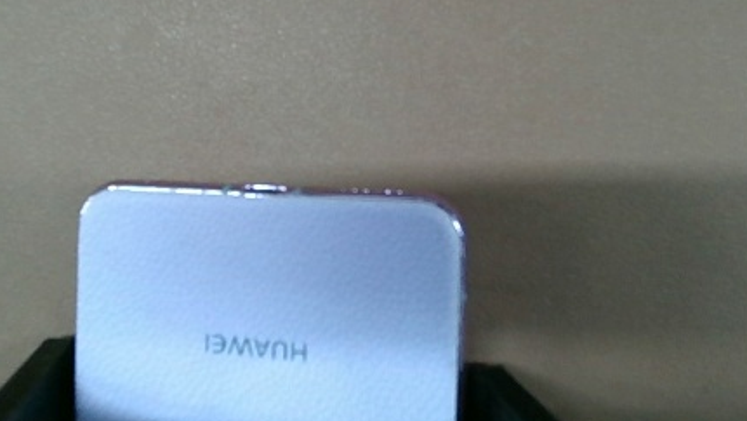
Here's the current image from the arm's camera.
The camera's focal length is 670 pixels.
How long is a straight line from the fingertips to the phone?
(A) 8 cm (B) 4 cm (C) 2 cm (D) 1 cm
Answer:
(B)
